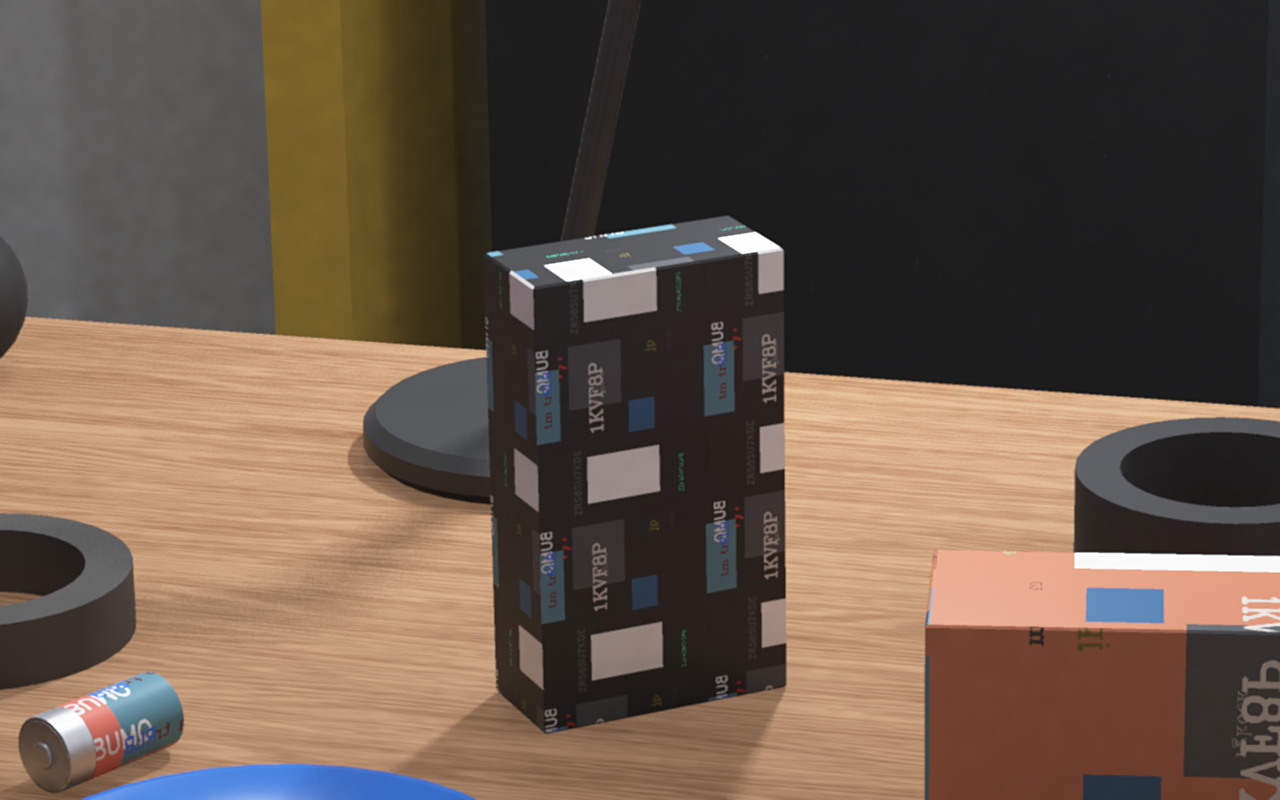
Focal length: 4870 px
Question: Compute the depth of the box at (637, 471) in camera coordinates. Answer in metres.
Answer: 1.60

Question: Would you say the box at (637, 471) is wider than 0.043 meters?
Answer: Yes.

Question: Guess the length of the battery. Answer in metres.
Answer: 0.06

Question: How long is the box at (637, 471) please? Answer in metres.
Answer: 0.16

Question: Can you tell whether the battery is broader than 0.015 meters?
Answer: Yes.

